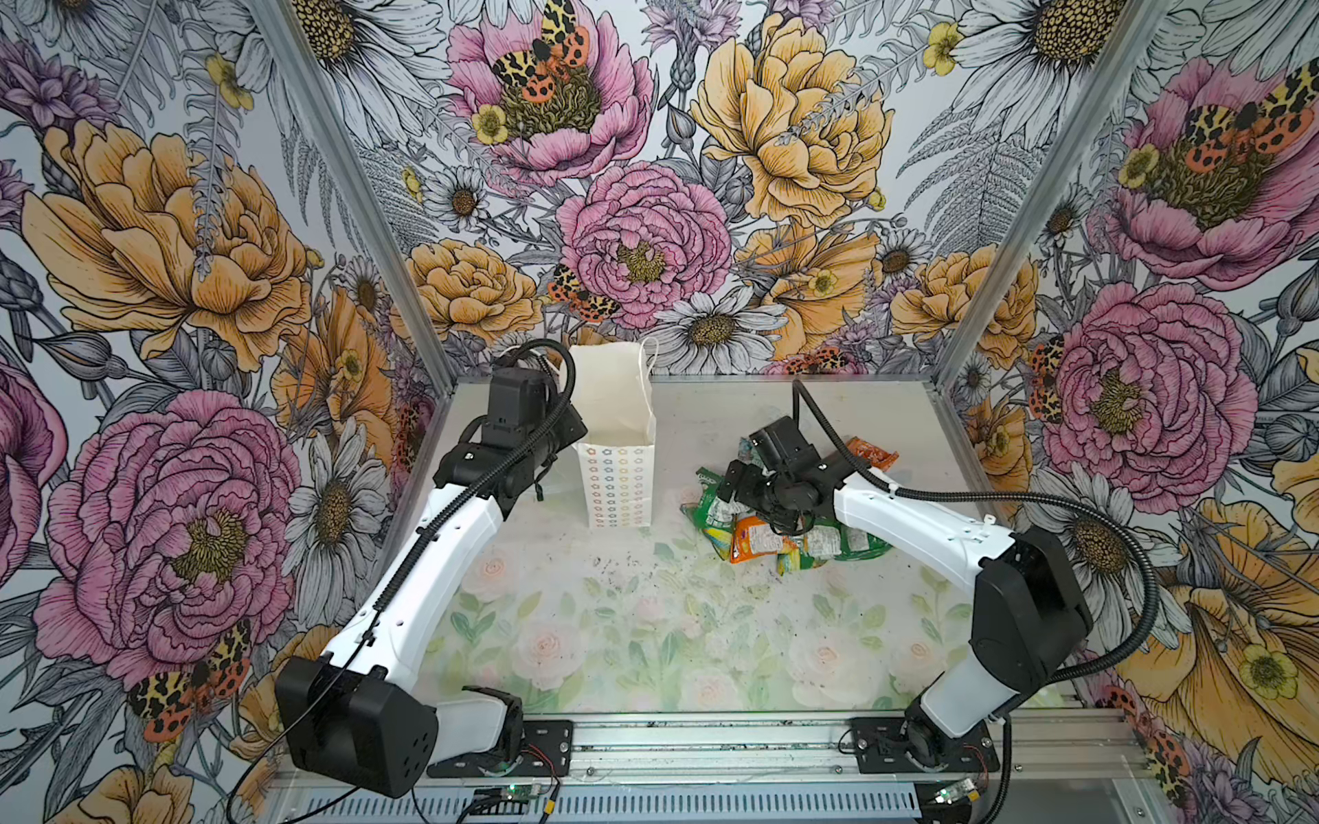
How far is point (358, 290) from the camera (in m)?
0.941
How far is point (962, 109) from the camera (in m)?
0.841
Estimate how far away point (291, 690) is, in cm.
39.1
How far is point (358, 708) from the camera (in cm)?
38.5
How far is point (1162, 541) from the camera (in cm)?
72.5
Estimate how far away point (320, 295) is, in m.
0.834
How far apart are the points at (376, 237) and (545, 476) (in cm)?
62.7
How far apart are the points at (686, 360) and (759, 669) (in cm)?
69.0
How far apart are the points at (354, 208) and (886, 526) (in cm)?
99.1
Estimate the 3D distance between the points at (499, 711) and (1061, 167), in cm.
118.7
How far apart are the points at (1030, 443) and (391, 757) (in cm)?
108.6
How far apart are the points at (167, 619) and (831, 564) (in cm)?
92.0
